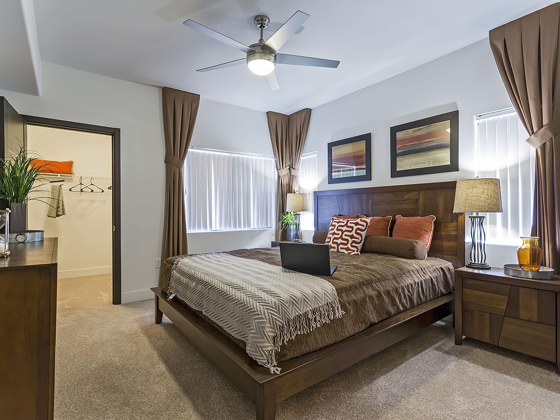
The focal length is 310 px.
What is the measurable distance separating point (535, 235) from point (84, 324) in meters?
4.27

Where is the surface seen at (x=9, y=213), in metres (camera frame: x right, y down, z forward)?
(-1.47, 0.02, 1.69)

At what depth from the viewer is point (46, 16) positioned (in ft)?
8.47

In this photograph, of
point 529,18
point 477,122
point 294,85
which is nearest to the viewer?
point 529,18

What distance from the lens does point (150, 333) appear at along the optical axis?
2894 mm

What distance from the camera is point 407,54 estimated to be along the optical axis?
3.21m

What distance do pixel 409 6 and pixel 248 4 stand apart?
4.21 feet

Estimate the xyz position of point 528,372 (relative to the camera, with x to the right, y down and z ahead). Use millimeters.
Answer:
(1741, 1141, 2104)

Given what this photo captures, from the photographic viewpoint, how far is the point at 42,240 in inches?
99.0

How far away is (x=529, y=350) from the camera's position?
218 centimetres

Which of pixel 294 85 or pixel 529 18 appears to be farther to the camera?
pixel 294 85

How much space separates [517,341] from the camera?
7.34 ft

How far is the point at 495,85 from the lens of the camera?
2.83m

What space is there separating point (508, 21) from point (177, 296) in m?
3.75

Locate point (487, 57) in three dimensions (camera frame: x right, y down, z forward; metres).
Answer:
(1.98, -1.46, 2.87)

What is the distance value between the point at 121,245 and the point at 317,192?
9.09 feet

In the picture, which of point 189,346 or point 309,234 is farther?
point 309,234

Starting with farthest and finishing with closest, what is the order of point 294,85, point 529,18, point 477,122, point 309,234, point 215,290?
point 309,234
point 294,85
point 477,122
point 529,18
point 215,290

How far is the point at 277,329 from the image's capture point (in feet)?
5.25

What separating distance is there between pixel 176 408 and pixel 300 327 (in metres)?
0.89

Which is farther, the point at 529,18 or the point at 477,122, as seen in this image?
the point at 477,122

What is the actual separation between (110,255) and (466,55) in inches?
244

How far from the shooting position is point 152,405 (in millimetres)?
1829
